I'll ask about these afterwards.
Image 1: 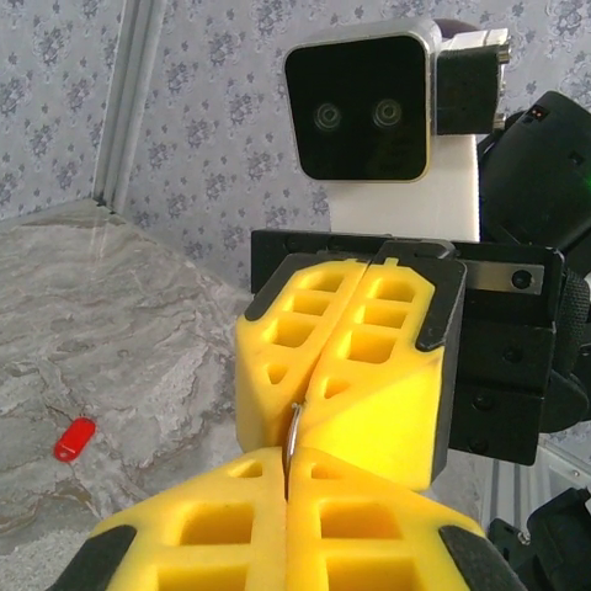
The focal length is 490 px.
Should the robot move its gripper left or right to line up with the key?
Left.
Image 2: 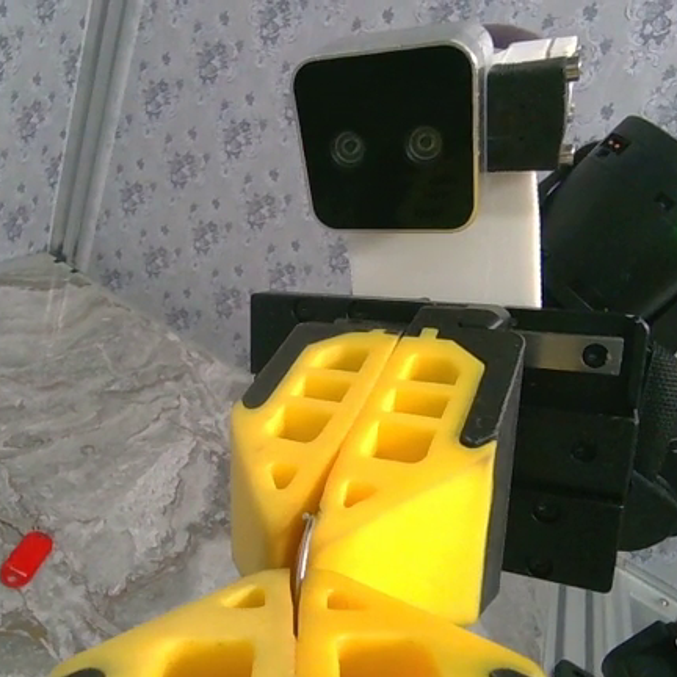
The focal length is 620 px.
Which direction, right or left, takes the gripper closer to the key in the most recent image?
Left.
